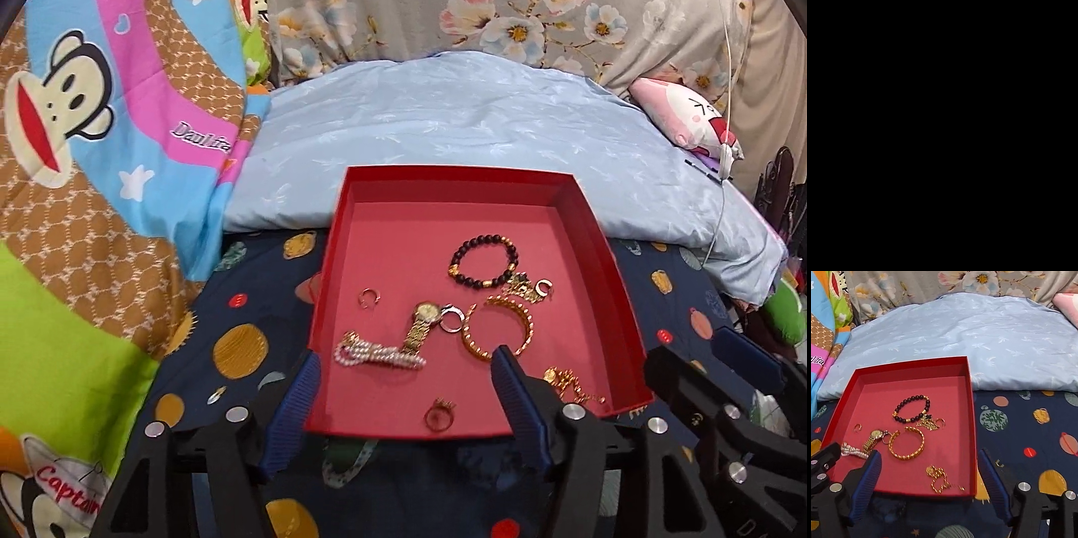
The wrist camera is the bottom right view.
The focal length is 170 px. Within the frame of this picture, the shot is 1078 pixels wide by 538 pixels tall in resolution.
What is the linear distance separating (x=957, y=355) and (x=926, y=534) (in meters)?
0.388

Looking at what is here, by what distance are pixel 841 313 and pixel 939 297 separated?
23.02 inches

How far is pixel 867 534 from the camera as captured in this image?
0.543 feet

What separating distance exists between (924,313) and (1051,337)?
616 millimetres

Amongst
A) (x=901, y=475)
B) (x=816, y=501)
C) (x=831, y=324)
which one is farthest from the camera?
(x=831, y=324)

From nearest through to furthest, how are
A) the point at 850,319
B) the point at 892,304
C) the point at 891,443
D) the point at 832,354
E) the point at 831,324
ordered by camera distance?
the point at 891,443
the point at 832,354
the point at 831,324
the point at 850,319
the point at 892,304

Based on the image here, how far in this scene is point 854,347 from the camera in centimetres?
58.3

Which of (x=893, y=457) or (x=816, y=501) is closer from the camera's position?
(x=816, y=501)

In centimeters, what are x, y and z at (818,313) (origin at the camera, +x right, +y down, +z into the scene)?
(-51.4, -39.2, 50.2)

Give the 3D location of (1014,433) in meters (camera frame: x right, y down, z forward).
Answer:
(0.118, 0.048, 0.272)

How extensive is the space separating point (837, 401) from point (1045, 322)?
0.887 m

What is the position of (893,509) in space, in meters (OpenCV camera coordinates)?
(-0.066, 0.142, 0.193)

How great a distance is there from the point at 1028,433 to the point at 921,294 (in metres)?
1.001

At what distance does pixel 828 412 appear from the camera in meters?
0.373

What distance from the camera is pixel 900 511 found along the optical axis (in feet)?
0.628

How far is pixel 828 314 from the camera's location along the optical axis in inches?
21.62

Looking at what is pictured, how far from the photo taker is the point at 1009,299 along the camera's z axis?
2.751 feet

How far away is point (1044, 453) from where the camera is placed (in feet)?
0.769

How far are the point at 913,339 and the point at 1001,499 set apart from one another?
0.553 meters

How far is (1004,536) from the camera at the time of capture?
0.155 m

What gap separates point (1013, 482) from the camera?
7.8 cm

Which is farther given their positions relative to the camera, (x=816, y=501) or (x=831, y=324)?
(x=831, y=324)

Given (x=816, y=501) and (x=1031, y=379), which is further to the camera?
(x=1031, y=379)
